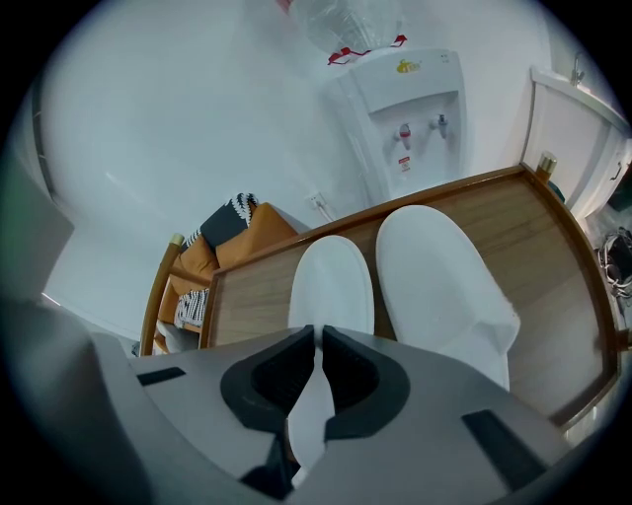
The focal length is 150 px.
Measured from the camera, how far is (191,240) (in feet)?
3.153

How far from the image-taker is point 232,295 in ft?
0.892

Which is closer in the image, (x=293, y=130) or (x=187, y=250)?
(x=293, y=130)

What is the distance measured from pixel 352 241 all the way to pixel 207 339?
0.356 metres

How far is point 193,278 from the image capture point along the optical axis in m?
0.288

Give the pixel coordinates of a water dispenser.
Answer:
(411,108)

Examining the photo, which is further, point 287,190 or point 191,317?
point 191,317

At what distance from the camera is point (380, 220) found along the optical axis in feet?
0.576

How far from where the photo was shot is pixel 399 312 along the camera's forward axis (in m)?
0.126

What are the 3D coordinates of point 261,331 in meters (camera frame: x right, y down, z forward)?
(-0.086, 0.116, 0.200)

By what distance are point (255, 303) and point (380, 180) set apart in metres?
0.432

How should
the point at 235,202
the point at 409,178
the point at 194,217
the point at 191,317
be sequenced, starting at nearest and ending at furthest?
the point at 409,178, the point at 235,202, the point at 194,217, the point at 191,317

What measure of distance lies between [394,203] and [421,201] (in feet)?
0.108

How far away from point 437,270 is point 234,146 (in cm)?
79.2

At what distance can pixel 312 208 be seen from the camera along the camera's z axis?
2.710ft

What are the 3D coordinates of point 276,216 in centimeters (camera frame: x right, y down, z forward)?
(-24.1, -22.0, 83.1)

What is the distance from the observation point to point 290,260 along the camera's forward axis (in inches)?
8.97

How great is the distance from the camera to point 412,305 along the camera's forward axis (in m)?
0.122
